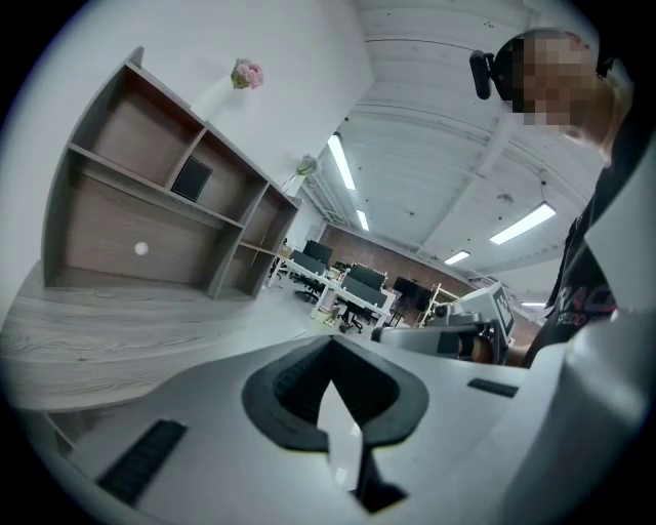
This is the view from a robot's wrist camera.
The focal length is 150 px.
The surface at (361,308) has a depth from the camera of 312 centimetres.
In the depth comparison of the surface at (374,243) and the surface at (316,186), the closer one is the surface at (316,186).
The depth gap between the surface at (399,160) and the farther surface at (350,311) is 125 centimetres.
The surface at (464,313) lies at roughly 14 centimetres from the camera.
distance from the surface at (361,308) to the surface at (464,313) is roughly 315 centimetres
